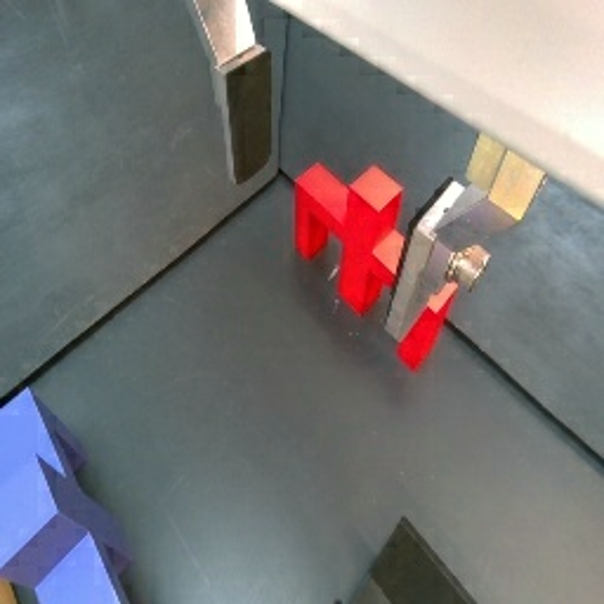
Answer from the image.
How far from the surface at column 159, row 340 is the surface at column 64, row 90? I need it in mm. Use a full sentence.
The estimated distance from the surface at column 159, row 340 to the surface at column 64, row 90 is 182 mm.
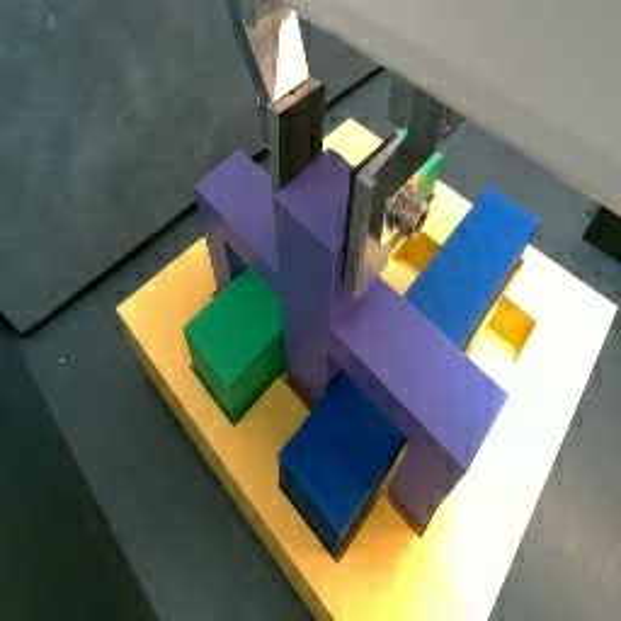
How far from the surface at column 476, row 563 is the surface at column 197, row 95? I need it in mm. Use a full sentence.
The estimated distance from the surface at column 476, row 563 to the surface at column 197, row 95 is 343 mm.
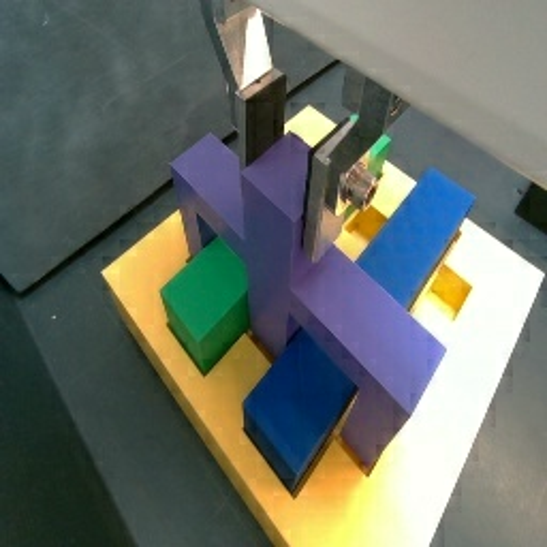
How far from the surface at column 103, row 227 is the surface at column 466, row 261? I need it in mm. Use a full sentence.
The estimated distance from the surface at column 103, row 227 to the surface at column 466, row 261 is 312 mm.
